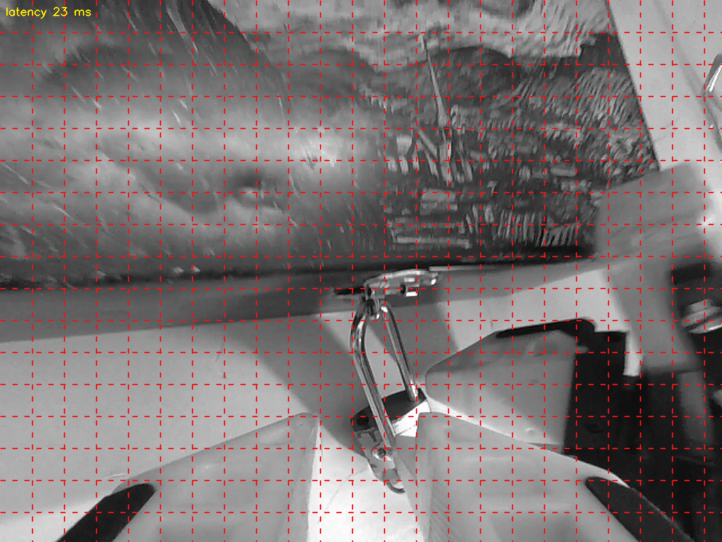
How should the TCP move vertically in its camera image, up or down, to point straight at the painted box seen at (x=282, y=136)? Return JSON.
{"estimate": "up"}
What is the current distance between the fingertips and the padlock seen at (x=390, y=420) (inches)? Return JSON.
{"estimate_in": 2.6}
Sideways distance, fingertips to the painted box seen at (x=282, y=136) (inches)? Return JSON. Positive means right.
{"right_in": -0.8}
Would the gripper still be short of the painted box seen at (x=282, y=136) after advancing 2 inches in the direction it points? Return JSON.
{"estimate": false}
